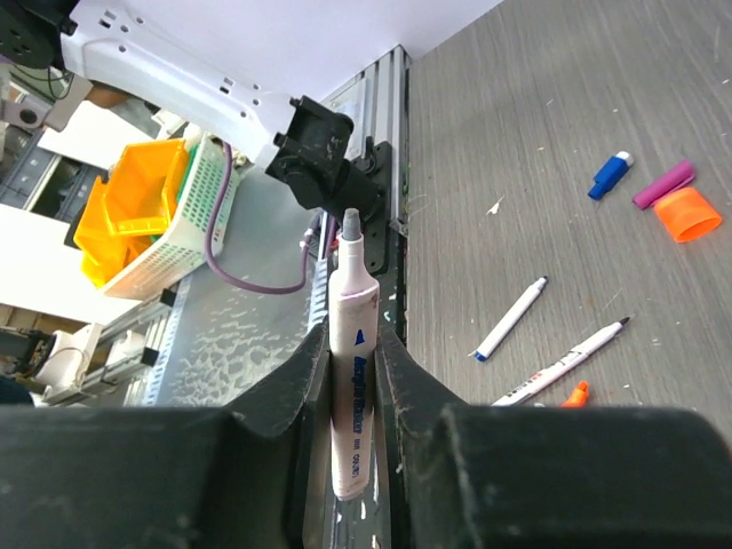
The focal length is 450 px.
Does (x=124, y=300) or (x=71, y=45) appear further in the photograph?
(x=124, y=300)

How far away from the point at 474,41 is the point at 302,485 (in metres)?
0.622

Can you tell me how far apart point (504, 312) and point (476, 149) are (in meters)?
0.198

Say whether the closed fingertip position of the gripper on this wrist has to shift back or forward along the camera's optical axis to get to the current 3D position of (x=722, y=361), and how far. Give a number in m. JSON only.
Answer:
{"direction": "forward", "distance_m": 0.108}

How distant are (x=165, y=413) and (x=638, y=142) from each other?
0.415 meters

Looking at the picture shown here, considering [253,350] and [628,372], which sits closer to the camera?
[628,372]

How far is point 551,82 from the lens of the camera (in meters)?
0.445

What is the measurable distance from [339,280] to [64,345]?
104.7 cm

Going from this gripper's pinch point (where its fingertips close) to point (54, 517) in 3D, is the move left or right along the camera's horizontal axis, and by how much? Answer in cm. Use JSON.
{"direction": "left", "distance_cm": 1.8}

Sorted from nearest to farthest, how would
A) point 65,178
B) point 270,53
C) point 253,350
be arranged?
1. point 253,350
2. point 270,53
3. point 65,178

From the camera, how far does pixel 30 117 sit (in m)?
0.739

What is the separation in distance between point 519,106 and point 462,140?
0.220 ft

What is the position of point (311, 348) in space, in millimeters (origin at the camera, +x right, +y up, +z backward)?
(-12, -18, -116)

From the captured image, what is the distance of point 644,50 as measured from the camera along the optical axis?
0.389m

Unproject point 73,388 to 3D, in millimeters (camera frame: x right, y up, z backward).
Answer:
(-568, -216, -884)

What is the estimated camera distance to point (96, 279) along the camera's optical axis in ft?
2.698

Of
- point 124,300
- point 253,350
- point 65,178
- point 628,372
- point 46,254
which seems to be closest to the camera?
point 628,372

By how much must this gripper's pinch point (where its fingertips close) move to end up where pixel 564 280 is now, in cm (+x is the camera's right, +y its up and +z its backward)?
(15.9, 1.7, -19.4)

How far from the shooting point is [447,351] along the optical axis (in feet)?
1.267

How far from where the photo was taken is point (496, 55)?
1.715ft

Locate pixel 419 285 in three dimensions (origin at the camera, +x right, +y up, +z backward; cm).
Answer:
(5.8, -0.6, -44.2)

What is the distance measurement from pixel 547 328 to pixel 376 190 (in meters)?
0.259

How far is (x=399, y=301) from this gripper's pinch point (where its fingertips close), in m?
0.308

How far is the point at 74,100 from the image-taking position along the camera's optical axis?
732 mm

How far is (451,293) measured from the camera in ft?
1.349

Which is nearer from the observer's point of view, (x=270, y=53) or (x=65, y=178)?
(x=270, y=53)

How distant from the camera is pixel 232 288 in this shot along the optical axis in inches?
27.24
